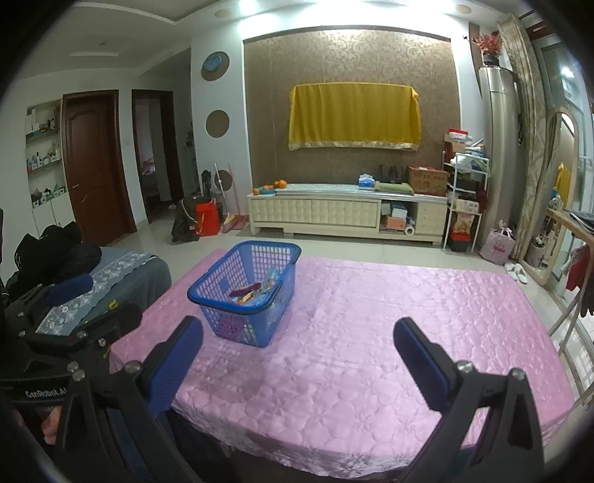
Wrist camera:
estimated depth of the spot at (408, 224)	168.3 centimetres.
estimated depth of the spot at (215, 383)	34.9 centimetres.
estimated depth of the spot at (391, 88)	142.1 centimetres.
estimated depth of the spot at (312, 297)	57.3 centimetres.
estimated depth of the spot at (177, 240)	201.3 centimetres.
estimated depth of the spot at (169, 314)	51.5 centimetres.
